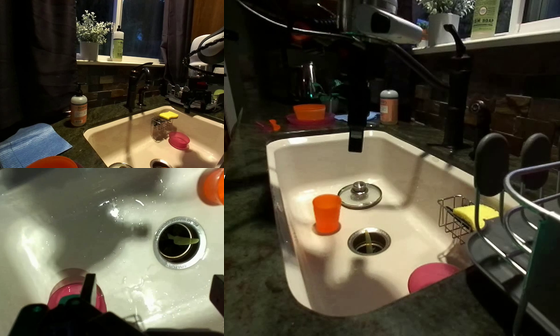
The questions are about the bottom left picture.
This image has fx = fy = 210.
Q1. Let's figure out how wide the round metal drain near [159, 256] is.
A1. about 11.2 cm

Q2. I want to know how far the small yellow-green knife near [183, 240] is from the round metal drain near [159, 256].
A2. about 6.1 cm

